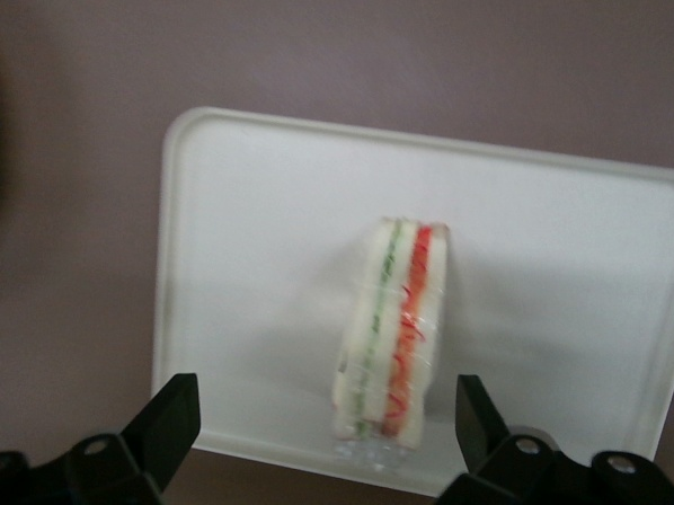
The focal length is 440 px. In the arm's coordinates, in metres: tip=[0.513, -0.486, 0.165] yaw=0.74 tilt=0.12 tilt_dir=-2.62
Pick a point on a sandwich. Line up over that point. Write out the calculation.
Sandwich: at (393, 336)
Going straight down, the gripper lands at: (363, 300)
Error right in the picture ≈ 0.020 m
Error up in the picture ≈ -0.018 m
Picture right, in the arm's axes = (cos(yaw), sin(yaw)) = (cos(0.74), sin(0.74)) = (0.738, 0.674)
Picture up, in the arm's axes = (-sin(yaw), cos(yaw)) = (-0.674, 0.738)
Move = error right · picture right + error up · picture up = 0.020 · (0.738, 0.674) + (-0.018) · (-0.674, 0.738) = (0.027, 0.000) m
New position = tip + move = (0.513, -0.486) + (0.027, 0.000) = (0.540, -0.486) m
Distance to move = √(0.027² + 0.000²) = 0.027 m
Lined up already (within 0.02 m)? 0.027 ≥ 0.02, so no
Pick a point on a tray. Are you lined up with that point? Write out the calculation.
Tray: at (259, 247)
Going straight down, the gripper lands at: (363, 300)
Error right in the picture ≈ -0.083 m
Error up in the picture ≈ 0.025 m
Picture right, in the arm's axes = (cos(yaw), sin(yaw)) = (cos(0.74), sin(0.74)) = (0.738, 0.674)
Picture up, in the arm's axes = (-sin(yaw), cos(yaw)) = (-0.674, 0.738)
Move = error right · picture right + error up · picture up = -0.083 · (0.738, 0.674) + 0.025 · (-0.674, 0.738) = (-0.078, -0.037) m
New position = tip + move = (0.513, -0.486) + (-0.078, -0.037) = (0.435, -0.523) m
Distance to move = √((-0.078)² + (-0.037)²) = 0.086 m
Lined up (within 0.02 m)? 0.086 ≥ 0.02, so no
